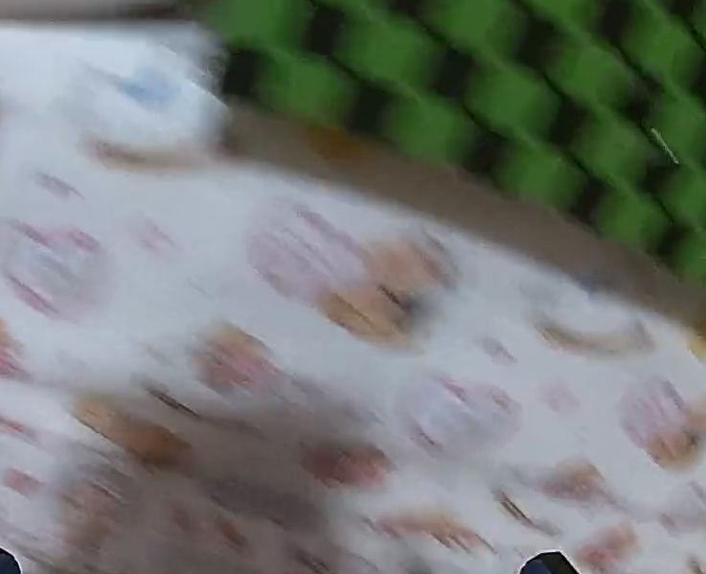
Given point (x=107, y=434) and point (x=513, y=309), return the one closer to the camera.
point (x=513, y=309)
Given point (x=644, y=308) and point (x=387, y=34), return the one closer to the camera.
point (x=387, y=34)
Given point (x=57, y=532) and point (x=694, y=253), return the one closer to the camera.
point (x=694, y=253)
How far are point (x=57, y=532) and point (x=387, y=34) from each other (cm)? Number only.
16.7
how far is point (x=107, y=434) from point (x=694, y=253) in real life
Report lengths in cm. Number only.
19.6
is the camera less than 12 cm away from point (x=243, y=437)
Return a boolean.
False
